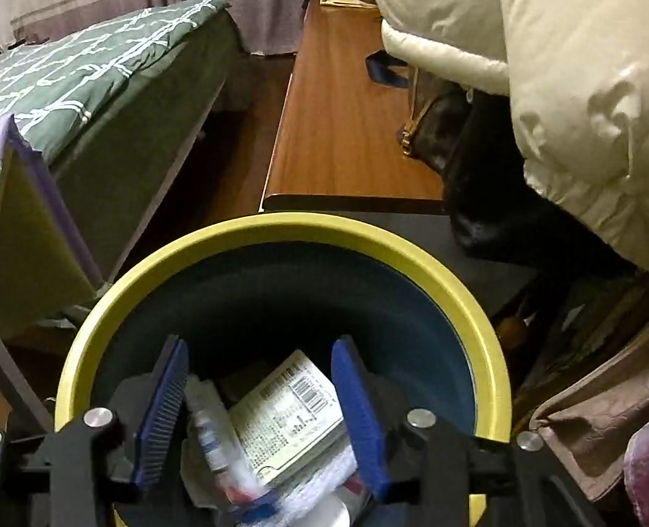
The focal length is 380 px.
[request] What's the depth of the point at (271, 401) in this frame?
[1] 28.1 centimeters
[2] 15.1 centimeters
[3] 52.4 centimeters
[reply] [1] 28.1 centimeters
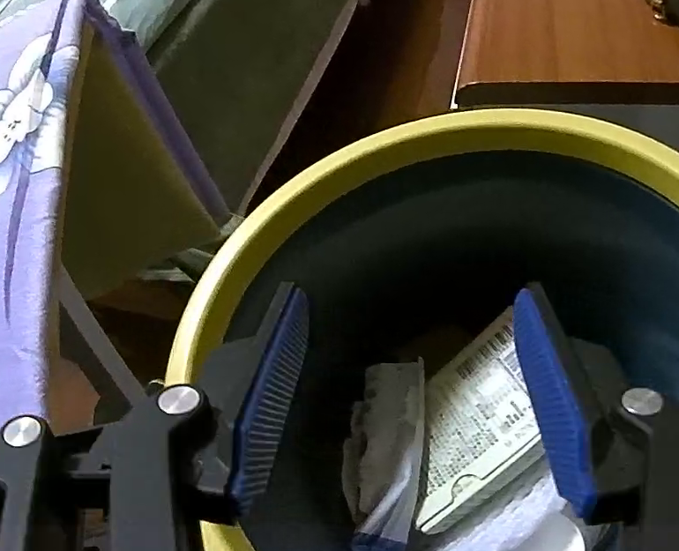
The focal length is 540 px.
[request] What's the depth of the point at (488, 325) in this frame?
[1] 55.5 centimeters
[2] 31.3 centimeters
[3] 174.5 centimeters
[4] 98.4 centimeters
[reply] [2] 31.3 centimeters
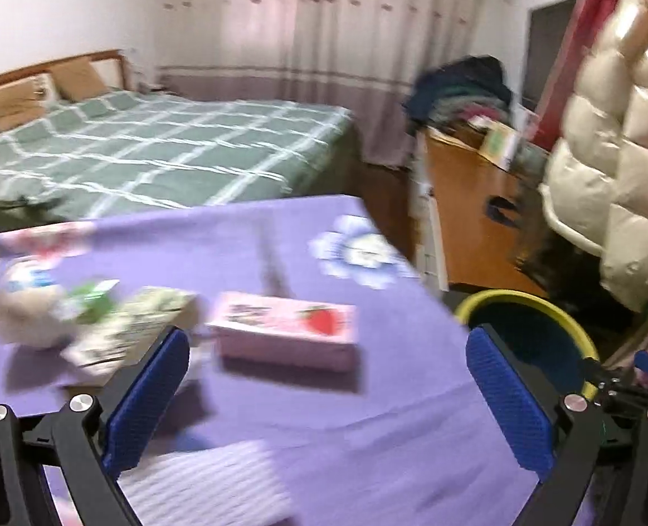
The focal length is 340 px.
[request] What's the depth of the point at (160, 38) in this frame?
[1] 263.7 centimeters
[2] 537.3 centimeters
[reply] [1] 263.7 centimeters
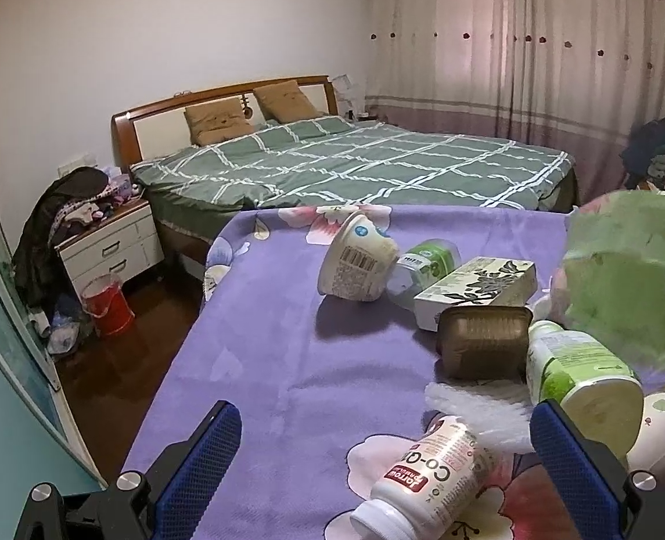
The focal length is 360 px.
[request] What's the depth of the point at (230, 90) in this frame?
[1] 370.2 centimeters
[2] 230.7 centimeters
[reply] [2] 230.7 centimeters
